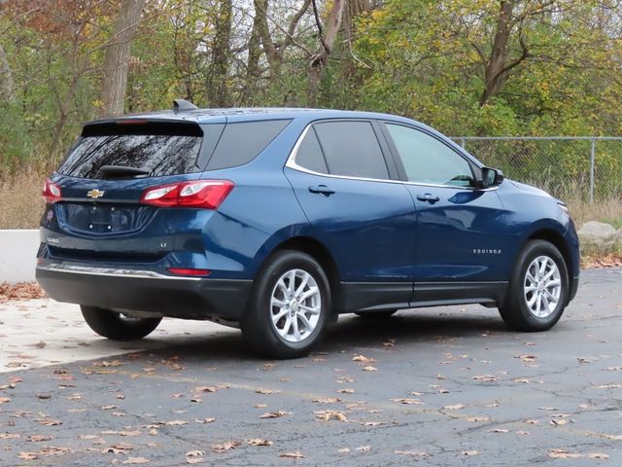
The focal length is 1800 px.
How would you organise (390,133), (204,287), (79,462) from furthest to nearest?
(390,133) > (204,287) > (79,462)

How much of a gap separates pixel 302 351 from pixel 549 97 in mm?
34352

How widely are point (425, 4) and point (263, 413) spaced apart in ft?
115

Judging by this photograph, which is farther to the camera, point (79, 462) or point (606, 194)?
point (606, 194)

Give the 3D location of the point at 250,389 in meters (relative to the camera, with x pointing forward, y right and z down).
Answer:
(11.23, -0.38, 0.97)

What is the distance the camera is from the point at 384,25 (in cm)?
4436

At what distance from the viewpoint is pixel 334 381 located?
11723 mm

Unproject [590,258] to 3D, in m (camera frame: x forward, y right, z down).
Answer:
(27.02, 4.19, 0.37)

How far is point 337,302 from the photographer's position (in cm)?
1350

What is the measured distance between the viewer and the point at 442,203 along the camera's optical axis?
47.6ft

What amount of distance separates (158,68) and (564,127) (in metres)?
11.3

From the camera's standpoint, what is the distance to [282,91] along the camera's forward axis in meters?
36.2

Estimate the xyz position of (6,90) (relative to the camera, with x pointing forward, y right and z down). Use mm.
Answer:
(32845, -5559, -2598)

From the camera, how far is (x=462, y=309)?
60.0ft

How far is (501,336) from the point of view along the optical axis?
1533 cm

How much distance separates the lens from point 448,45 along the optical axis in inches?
1743

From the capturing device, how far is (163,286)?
40.1 ft

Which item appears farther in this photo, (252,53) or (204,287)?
(252,53)

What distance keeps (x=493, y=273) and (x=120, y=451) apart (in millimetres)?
6910

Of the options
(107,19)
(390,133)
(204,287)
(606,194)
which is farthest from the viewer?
(107,19)

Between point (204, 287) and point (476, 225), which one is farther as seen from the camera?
point (476, 225)

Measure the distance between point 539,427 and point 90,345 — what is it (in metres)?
5.37

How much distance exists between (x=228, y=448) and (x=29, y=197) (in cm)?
1538
